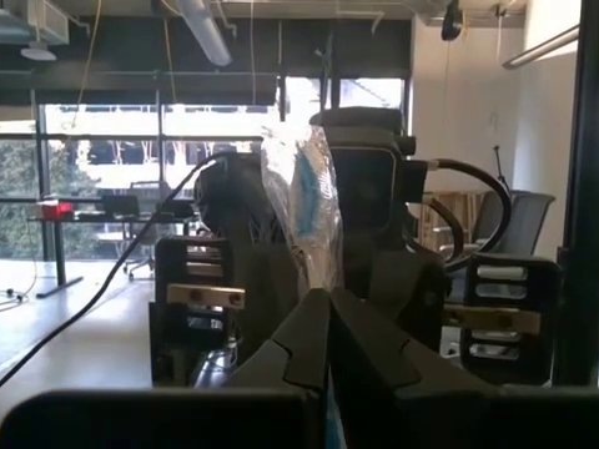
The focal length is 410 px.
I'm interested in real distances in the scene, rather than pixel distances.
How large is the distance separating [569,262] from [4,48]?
5473 millimetres

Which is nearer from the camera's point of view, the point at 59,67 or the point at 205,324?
the point at 205,324

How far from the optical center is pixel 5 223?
14.209ft

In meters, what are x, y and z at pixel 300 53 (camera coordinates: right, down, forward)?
(0.006, -1.796, 4.236)

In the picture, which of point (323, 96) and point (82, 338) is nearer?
point (82, 338)

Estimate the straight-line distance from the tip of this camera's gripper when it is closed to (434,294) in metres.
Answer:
0.077

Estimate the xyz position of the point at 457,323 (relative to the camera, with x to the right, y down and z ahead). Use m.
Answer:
(0.070, 0.044, 0.180)

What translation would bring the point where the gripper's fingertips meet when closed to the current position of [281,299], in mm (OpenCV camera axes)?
(-16, 12, 64)

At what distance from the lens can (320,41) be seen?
4.231 m

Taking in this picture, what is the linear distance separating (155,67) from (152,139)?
2.454ft

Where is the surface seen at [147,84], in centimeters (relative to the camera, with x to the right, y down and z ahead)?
(-160.2, -148.3, 424.0)

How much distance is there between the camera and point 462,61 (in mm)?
3931

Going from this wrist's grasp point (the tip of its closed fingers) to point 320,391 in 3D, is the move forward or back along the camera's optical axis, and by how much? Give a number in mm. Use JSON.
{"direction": "back", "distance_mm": 50}

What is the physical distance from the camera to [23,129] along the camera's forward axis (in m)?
4.281

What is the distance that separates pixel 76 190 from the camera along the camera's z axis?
4.293 m

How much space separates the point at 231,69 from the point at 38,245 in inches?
111.35

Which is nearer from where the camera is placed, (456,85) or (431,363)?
(431,363)

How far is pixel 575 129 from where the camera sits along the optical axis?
1.425 feet

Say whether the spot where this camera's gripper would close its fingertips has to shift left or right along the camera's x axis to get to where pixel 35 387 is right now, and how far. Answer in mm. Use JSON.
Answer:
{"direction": "left", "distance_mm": 1555}

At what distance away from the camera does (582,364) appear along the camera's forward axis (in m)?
0.444

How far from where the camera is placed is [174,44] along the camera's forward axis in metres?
4.233

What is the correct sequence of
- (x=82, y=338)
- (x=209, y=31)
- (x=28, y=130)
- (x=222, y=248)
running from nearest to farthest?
(x=222, y=248) < (x=82, y=338) < (x=209, y=31) < (x=28, y=130)

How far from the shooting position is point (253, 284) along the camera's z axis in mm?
180

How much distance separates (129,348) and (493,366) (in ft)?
9.818

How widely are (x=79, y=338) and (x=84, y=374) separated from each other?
23.00 inches

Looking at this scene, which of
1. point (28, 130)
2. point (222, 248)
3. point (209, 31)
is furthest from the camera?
point (28, 130)

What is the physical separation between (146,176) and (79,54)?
148.4 cm
